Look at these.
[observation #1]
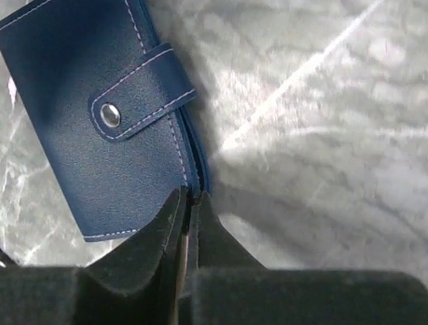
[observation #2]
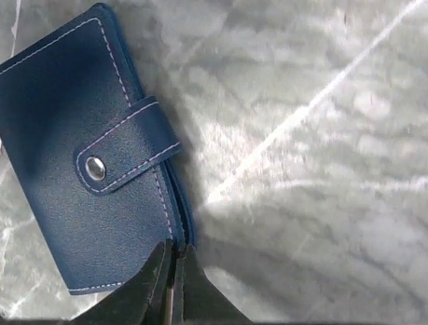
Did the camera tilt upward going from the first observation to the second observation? Yes.
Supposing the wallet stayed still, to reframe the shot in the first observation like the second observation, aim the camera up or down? Up.
